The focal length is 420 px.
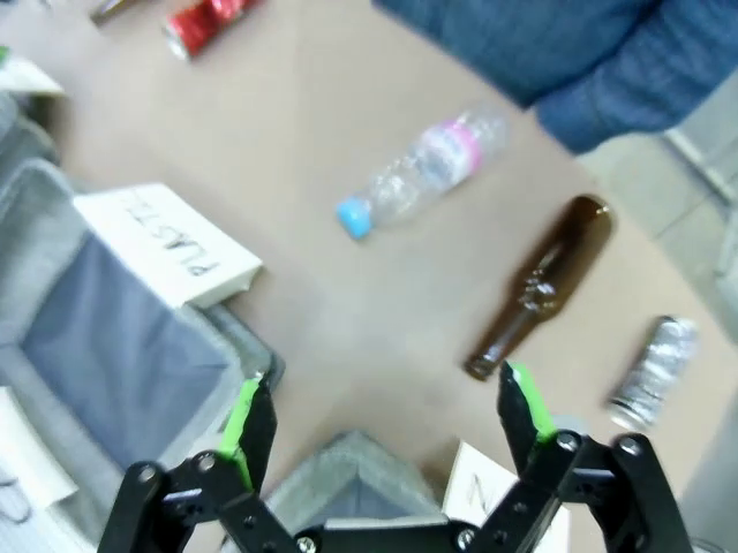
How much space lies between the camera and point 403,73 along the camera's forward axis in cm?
37.0

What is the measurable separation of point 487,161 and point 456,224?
2.59 inches

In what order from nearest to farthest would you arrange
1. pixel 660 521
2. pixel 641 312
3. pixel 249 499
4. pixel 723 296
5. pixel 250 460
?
pixel 660 521 < pixel 249 499 < pixel 250 460 < pixel 641 312 < pixel 723 296

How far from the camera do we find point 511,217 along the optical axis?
0.328 metres

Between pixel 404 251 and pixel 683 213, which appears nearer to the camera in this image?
pixel 404 251

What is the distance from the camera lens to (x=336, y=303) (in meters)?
0.329

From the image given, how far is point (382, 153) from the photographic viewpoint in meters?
0.356

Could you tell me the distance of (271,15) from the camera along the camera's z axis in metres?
0.415

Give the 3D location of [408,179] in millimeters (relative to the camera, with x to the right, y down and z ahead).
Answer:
(38, -91, 339)

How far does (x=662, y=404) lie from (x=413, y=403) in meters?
0.211

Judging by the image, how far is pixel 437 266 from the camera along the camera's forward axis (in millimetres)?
324

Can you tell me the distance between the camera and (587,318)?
0.302 metres

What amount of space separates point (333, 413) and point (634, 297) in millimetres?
263

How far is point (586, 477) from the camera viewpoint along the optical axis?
88 mm

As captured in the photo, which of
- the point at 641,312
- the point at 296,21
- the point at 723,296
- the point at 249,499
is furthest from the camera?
the point at 723,296

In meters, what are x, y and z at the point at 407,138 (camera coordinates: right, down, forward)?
(0.040, -0.134, 0.356)

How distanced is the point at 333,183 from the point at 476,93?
6.40 inches

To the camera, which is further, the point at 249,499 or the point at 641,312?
the point at 641,312

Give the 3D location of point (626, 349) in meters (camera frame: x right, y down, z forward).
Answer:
(0.214, 0.049, 0.292)

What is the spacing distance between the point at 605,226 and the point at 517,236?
80 mm

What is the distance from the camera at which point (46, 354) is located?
0.333m

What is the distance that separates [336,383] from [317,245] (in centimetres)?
11.3
